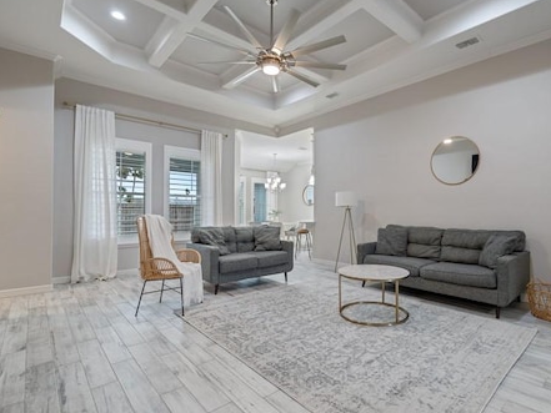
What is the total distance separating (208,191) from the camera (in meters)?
6.24

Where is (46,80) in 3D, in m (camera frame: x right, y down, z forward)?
(-2.91, -1.62, 4.52)

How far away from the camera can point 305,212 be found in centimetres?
1095

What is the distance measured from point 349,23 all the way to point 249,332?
3.77 m

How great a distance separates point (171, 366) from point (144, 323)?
3.37 ft

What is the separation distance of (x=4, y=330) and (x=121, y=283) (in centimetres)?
177

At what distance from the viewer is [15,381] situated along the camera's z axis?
2191mm

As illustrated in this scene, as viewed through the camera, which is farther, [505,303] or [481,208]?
[481,208]

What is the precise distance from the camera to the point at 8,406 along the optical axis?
191cm

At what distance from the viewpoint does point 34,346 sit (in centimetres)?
273

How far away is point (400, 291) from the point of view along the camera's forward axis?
3.94 m

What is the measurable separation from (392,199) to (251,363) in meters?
3.57

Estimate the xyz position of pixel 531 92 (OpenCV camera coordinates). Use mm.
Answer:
(3069, -1357, 3274)

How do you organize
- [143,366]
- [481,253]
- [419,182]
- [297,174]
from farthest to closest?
[297,174], [419,182], [481,253], [143,366]

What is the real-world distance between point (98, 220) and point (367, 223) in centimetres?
439

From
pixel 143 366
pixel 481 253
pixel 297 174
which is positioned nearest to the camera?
pixel 143 366

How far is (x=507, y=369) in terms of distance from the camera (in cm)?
186

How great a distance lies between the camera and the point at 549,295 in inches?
105

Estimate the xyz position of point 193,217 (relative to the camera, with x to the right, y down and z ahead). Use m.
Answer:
(-1.55, 0.24, 6.26)

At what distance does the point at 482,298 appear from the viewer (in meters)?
2.86

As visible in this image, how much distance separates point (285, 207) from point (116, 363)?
9672 millimetres

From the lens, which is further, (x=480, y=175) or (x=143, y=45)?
(x=143, y=45)

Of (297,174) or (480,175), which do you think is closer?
(480,175)
